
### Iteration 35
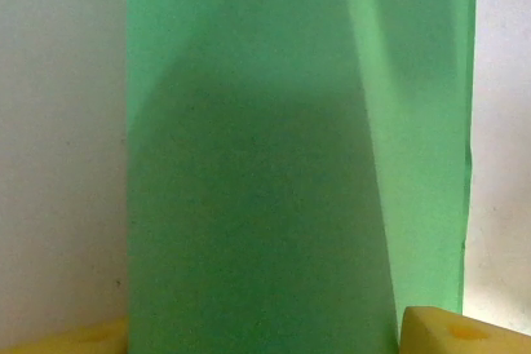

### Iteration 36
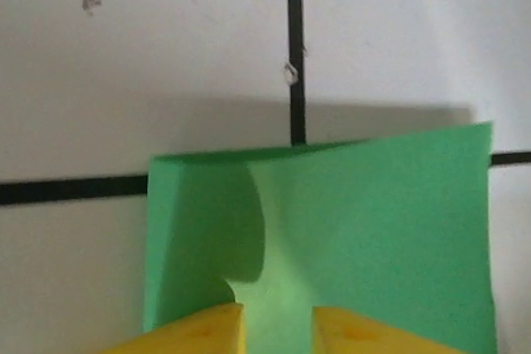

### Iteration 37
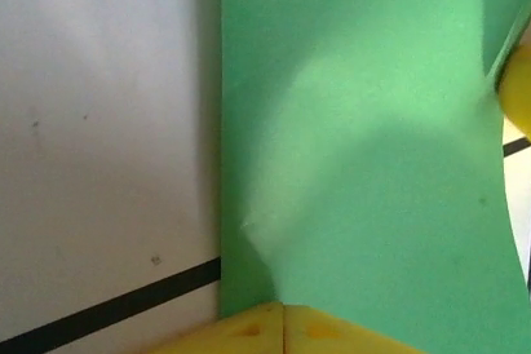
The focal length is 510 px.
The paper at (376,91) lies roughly 5 centimeters from the fingertips.
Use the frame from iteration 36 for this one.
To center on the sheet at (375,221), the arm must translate right.
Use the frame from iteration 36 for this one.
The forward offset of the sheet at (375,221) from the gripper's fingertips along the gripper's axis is 3 centimeters.
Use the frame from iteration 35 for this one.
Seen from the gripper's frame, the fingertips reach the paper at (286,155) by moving 0 centimeters right, 4 centimeters up and 1 centimeter back.
